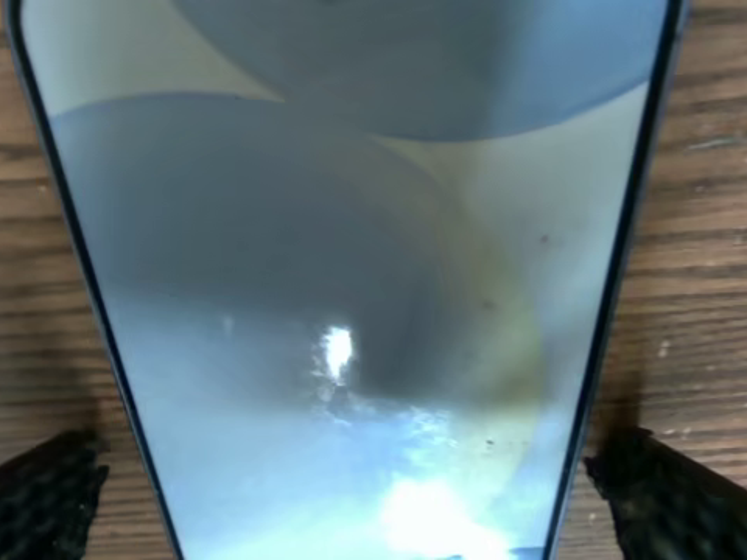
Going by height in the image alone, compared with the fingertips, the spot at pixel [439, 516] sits lower.
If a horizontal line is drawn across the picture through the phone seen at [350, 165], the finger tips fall below it.
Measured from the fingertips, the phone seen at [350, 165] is 0.056 meters away.
